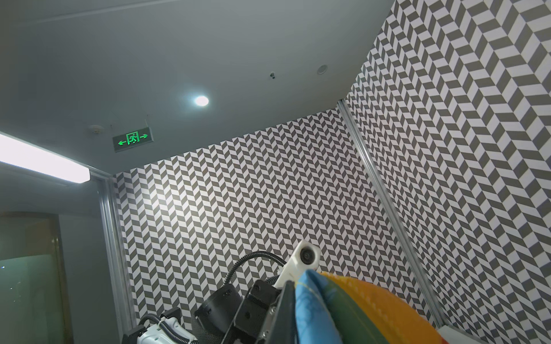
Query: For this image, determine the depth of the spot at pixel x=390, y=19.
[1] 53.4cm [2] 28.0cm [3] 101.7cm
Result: [1]
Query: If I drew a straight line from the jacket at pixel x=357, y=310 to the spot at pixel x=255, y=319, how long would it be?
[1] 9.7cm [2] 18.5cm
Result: [2]
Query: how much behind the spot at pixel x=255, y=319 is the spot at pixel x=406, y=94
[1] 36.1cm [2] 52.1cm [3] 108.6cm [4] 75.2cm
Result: [1]
